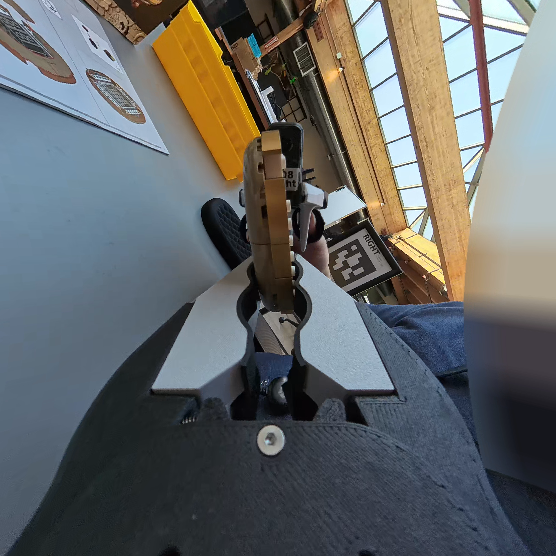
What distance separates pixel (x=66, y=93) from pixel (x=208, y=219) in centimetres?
17.4

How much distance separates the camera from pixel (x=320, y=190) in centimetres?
21.4

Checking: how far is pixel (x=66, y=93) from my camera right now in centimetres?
19.5

